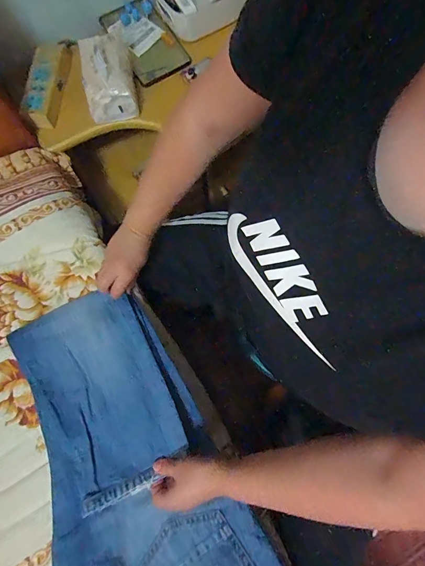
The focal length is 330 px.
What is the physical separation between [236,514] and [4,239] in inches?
22.07

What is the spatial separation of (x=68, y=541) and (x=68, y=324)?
289 millimetres

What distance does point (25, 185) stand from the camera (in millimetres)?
590

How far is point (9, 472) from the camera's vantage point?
1.632 ft

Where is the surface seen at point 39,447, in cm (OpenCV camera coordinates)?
(-26.1, 24.8, 50.4)

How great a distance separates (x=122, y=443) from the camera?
1.605 feet

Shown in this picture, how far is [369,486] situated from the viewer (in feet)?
0.966

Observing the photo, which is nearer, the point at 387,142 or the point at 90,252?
the point at 387,142

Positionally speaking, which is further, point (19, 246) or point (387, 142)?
point (19, 246)

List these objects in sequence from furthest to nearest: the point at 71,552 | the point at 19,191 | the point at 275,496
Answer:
the point at 19,191, the point at 71,552, the point at 275,496

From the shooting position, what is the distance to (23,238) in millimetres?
556

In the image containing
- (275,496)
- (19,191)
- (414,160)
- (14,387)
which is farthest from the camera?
(19,191)

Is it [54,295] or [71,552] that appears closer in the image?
[71,552]

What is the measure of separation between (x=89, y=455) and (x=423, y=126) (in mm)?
536

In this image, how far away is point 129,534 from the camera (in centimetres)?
45.4

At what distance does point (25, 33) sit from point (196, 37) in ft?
1.080

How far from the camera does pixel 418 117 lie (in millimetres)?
178

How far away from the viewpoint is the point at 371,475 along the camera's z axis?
295 mm

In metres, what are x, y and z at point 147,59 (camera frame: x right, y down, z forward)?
(-0.135, -0.462, 0.691)

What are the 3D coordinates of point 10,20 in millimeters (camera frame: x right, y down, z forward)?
(-358, -466, 593)

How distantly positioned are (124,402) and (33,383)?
141 mm

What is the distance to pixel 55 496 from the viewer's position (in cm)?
45.9

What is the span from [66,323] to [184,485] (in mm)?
294
